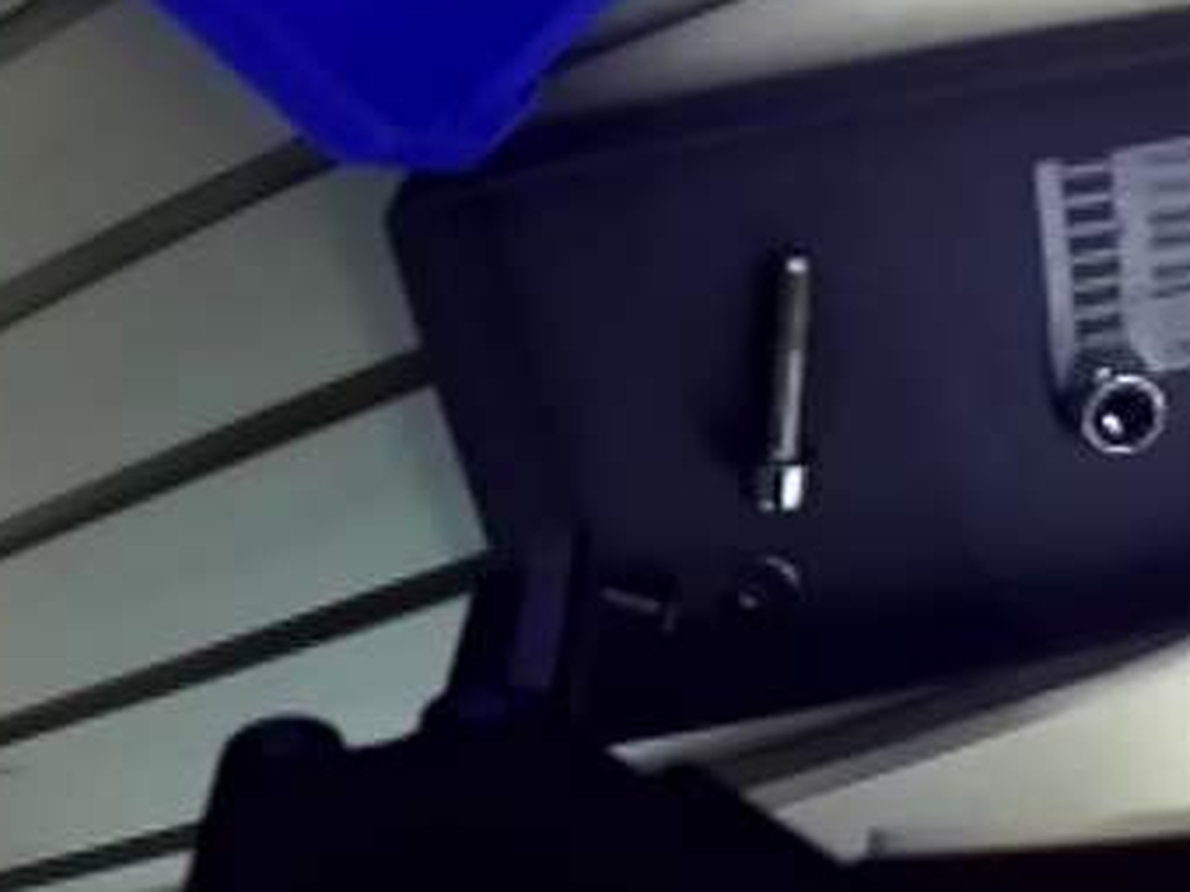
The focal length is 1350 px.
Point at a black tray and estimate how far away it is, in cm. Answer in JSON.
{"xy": [988, 543], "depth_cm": 28.7}
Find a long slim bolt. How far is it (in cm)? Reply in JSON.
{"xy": [782, 470], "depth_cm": 26.3}
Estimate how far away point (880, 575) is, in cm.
29.0
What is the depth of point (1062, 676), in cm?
30.8
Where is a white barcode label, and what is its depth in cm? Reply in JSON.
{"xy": [1125, 201], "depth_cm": 25.1}
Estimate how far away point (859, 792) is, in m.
0.31
